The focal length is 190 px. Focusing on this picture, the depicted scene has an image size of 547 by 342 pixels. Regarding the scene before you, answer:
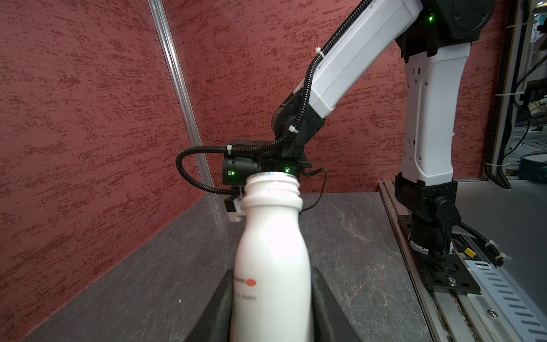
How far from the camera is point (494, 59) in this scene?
1.629 feet

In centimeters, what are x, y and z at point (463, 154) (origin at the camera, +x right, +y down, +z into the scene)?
(58.4, -4.4, 58.3)

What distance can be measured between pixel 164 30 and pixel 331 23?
61.6 cm

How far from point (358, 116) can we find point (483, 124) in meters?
0.328

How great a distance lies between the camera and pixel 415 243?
1.261ft

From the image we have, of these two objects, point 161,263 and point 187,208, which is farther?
point 187,208

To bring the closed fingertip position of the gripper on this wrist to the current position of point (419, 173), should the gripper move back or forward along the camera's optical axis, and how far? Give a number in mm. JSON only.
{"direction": "forward", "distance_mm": 218}

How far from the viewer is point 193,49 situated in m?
0.745

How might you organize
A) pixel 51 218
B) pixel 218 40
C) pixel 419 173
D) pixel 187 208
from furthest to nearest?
pixel 187 208 → pixel 218 40 → pixel 51 218 → pixel 419 173

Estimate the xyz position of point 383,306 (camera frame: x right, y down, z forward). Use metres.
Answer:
(0.180, 0.206, 0.310)

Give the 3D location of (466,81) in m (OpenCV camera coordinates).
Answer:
(0.535, -0.227, 0.527)

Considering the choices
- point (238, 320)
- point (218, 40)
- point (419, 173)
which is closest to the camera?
point (238, 320)

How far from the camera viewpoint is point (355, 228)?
493mm

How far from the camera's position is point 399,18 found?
24.7 cm

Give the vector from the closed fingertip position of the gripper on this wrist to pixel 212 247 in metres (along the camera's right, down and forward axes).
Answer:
(-0.160, 0.149, 0.436)

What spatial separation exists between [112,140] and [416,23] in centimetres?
73.9

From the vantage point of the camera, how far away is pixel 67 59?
47.9 centimetres

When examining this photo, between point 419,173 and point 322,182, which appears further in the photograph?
point 322,182

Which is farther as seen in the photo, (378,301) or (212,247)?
(212,247)

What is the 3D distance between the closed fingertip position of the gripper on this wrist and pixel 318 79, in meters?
0.248

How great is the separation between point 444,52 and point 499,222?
0.402m

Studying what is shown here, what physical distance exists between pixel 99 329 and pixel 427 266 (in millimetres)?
621

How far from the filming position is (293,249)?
7.9cm

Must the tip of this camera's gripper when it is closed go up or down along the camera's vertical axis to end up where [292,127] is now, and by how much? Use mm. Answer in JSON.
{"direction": "up", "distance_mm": 105}

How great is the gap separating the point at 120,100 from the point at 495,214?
1031mm

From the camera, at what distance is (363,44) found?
25.5 centimetres

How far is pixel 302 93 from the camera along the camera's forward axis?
266mm
